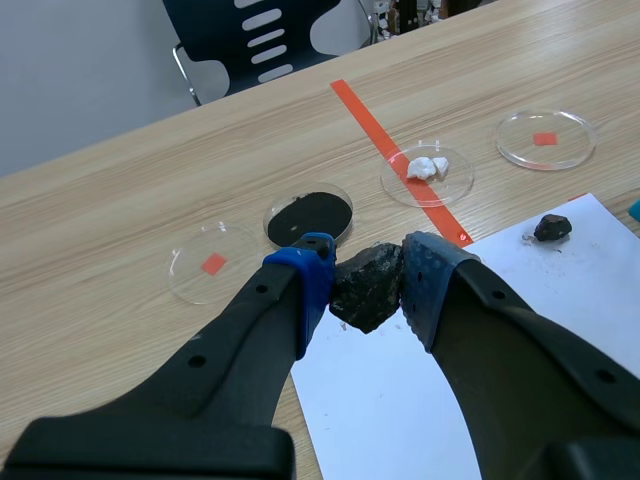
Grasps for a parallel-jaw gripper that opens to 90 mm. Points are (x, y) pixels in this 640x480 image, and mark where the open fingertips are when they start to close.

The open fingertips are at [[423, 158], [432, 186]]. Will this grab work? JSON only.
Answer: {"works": true}

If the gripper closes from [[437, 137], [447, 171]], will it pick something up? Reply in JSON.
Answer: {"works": false, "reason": "finger_hits_object"}

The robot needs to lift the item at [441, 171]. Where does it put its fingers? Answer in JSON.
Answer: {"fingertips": [[389, 179], [466, 162]]}

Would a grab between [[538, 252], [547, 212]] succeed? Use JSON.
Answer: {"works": true}

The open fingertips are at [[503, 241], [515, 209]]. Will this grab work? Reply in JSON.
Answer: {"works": false, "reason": "misses"}

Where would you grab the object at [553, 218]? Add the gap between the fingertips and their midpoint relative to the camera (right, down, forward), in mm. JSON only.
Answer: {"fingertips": [[526, 217], [575, 248]], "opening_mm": 46, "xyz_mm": [188, -12, 324]}

